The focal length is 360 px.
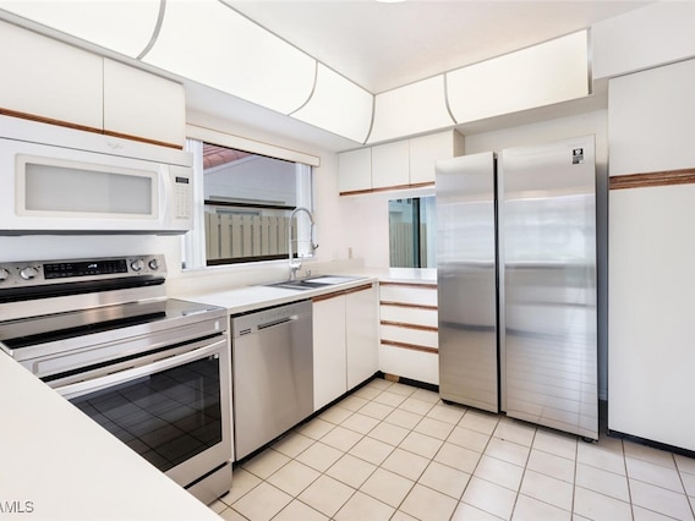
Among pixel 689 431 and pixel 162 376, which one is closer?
pixel 162 376

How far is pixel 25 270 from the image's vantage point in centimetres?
151

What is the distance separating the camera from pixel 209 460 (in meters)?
1.66

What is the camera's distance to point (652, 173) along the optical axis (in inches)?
79.4

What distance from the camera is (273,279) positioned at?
288 centimetres

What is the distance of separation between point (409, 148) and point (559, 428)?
2.34 meters

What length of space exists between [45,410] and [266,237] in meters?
2.35

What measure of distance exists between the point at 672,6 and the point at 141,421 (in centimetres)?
326

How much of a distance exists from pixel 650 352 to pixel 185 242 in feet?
9.44

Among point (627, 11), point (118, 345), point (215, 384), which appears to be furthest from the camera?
point (627, 11)

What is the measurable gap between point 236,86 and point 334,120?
92 cm

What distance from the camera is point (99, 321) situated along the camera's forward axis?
1.48m

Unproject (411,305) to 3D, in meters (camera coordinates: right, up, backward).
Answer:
(0.52, -0.36, -2.90)

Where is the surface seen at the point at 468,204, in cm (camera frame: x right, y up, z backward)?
(83, 39, -249)

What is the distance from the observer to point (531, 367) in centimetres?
231

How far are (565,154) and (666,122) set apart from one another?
0.49 m

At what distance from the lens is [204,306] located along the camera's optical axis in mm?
1799

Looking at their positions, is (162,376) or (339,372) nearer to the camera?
(162,376)

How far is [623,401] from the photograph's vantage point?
214cm

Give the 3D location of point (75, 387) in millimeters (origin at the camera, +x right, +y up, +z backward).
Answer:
(-958, -445, -1234)

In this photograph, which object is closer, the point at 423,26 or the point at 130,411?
the point at 130,411

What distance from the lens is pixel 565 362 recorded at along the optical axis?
2203 millimetres

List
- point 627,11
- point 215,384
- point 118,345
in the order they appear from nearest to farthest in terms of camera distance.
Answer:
point 118,345 < point 215,384 < point 627,11
